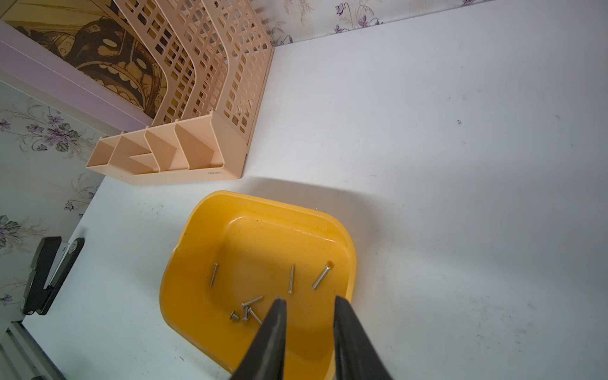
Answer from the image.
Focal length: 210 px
Camera-to-point at 279,180 range?
A) 14 in
B) 30 in
A

The point at 513,87 or the point at 148,104, farther from camera?
A) the point at 148,104
B) the point at 513,87
A

Depth order question: does the point at 89,46 come after the point at 547,338 going away from the camera?
A) Yes
B) No
A

Estimate the true distance between the point at 217,305 and the point at 279,180.
A) 8 in
B) 4 in
C) 34 in
D) 16 in
A

How far is the point at 513,87 away from the point at 148,104?
A) 35 in
B) 23 in
B

which is deeper the point at 528,325 or the point at 217,305
A) the point at 528,325
B) the point at 217,305
B

